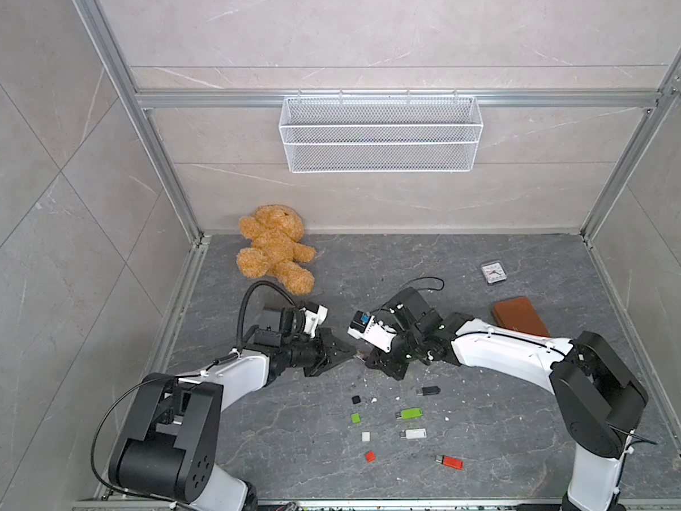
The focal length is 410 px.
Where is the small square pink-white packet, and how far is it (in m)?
(495, 272), 1.112 m
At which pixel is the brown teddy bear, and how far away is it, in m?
(274, 232), 1.113 m
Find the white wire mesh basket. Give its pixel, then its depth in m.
(313, 141), 0.953 m
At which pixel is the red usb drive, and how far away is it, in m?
(446, 460), 0.826 m
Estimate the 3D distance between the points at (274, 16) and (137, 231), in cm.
57.7
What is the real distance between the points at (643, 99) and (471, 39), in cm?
43.3
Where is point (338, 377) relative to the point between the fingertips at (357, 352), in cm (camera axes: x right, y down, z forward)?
-4.5, 6.9, 5.9
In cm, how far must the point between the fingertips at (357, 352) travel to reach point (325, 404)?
14.1
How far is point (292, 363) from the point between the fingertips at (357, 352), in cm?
14.6
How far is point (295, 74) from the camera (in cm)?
90.4
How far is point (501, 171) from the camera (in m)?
1.093
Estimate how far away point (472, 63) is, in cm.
88.9
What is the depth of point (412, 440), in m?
0.850
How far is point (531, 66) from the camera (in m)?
0.897
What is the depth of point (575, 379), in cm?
48.7
